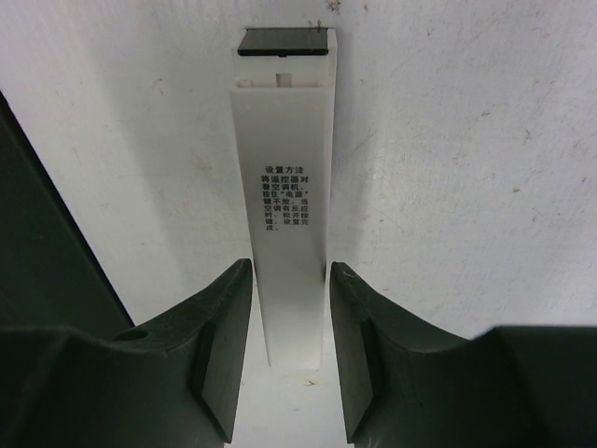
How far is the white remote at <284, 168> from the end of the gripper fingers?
52 mm
